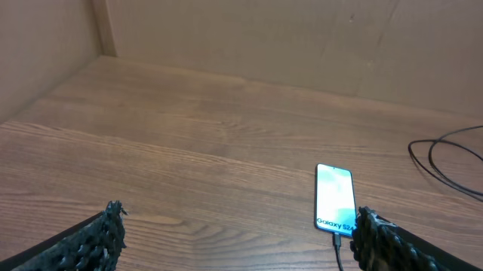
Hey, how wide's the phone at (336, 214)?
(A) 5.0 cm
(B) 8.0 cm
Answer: B
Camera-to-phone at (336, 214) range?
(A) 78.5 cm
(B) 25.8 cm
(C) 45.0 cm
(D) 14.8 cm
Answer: C
